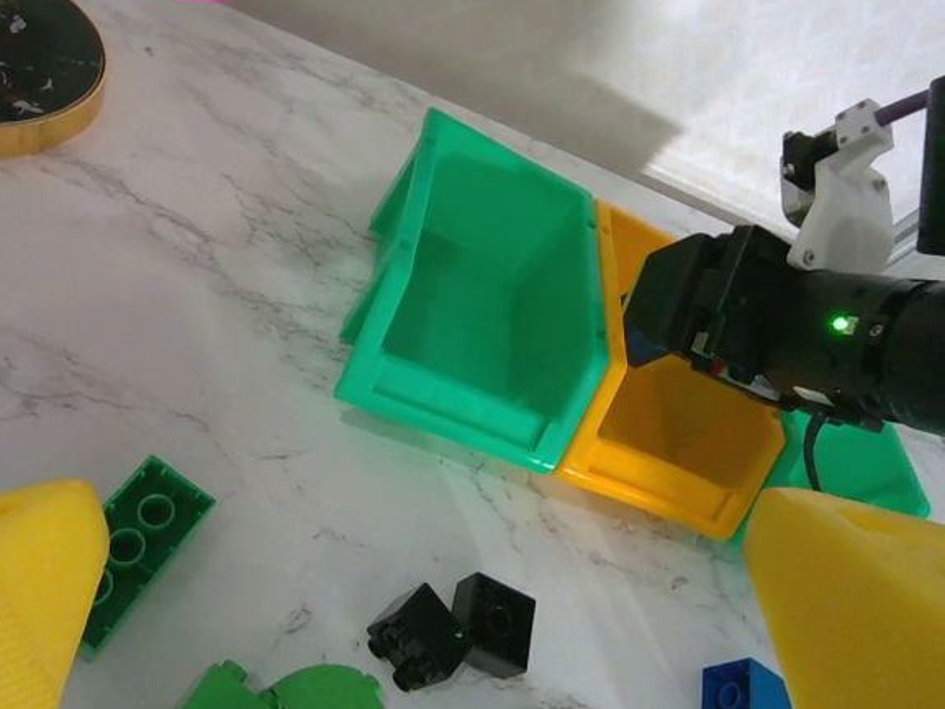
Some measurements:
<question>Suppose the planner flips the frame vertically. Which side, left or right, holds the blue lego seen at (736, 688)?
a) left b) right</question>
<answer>b</answer>
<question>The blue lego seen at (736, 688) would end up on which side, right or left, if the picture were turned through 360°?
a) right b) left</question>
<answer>a</answer>
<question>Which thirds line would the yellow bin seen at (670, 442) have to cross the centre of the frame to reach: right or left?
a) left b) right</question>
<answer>a</answer>
